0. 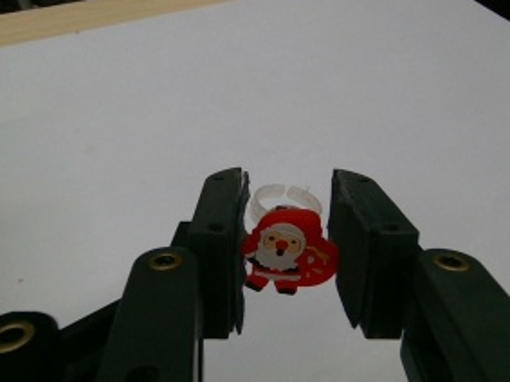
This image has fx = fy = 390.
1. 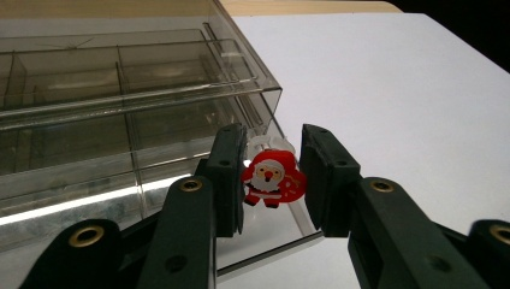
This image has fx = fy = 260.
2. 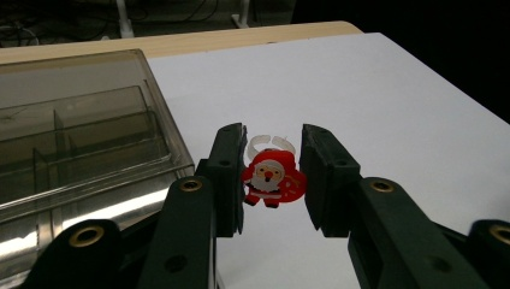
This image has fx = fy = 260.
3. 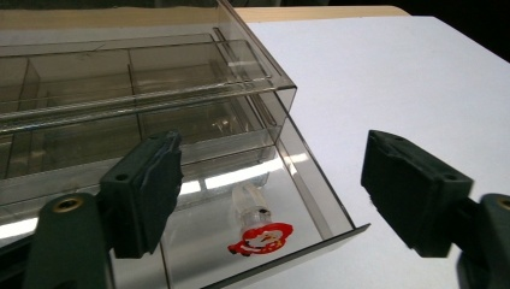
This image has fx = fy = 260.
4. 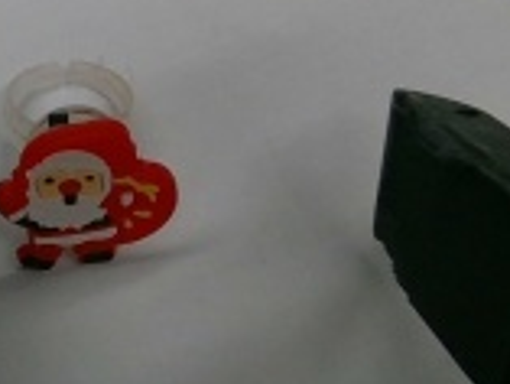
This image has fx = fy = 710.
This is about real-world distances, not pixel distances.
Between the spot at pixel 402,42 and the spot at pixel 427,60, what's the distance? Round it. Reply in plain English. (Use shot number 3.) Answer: The spot at pixel 402,42 and the spot at pixel 427,60 are 5 cm apart.
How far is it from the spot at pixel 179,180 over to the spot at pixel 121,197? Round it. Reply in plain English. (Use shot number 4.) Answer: Straight-line distance, the spot at pixel 179,180 to the spot at pixel 121,197: 2 cm.
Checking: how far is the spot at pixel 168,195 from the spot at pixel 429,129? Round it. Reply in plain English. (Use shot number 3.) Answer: The real-world distance between the spot at pixel 168,195 and the spot at pixel 429,129 is approximately 32 cm.
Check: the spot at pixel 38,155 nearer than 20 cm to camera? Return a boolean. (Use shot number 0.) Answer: false
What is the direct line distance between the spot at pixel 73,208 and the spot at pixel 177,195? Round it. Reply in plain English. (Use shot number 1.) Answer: Measured point to point, the spot at pixel 73,208 and the spot at pixel 177,195 are 16 cm apart.
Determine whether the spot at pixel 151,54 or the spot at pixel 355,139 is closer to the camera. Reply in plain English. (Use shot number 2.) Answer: The spot at pixel 151,54 and the spot at pixel 355,139 differ in depth, and the closer of them is the spot at pixel 355,139.
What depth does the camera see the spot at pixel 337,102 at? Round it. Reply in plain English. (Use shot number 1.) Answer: The camera sees the spot at pixel 337,102 at a depth of 31 cm.
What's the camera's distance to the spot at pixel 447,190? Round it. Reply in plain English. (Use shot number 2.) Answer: The spot at pixel 447,190 is at a depth of 31 cm.
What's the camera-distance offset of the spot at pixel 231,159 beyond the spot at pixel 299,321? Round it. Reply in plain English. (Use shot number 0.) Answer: Compared with the spot at pixel 299,321, the spot at pixel 231,159 is farther from the lens by 7 cm.
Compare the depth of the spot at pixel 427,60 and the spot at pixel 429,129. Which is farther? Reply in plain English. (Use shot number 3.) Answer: For the spot at pixel 427,60 versus the spot at pixel 429,129, the deeper object is the spot at pixel 427,60.
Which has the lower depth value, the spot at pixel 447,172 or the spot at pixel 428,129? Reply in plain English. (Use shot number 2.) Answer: Between the spot at pixel 428,129 and the spot at pixel 447,172, the nearer to the camera turns out to be the spot at pixel 447,172.
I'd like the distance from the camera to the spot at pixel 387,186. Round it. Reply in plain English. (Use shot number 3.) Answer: The spot at pixel 387,186 appears at a camera distance of 9 cm.
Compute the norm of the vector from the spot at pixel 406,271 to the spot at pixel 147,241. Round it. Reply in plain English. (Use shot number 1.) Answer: The distance of the spot at pixel 406,271 from the spot at pixel 147,241 is about 6 cm.
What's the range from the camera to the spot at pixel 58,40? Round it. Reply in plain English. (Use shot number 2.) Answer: The spot at pixel 58,40 appears at a camera distance of 146 cm.
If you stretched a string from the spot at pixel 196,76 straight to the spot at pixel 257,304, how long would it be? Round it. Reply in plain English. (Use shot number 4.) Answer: From the spot at pixel 196,76 to the spot at pixel 257,304 it is 4 cm.
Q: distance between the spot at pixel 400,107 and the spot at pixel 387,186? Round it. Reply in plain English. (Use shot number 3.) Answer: Measured point to point, the spot at pixel 400,107 and the spot at pixel 387,186 are 27 cm apart.
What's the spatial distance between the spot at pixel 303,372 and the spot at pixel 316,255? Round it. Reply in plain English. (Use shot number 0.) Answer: The distance of the spot at pixel 303,372 from the spot at pixel 316,255 is about 11 cm.
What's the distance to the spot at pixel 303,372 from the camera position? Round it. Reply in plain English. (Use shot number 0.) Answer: The range from the camera to the spot at pixel 303,372 is 17 cm.
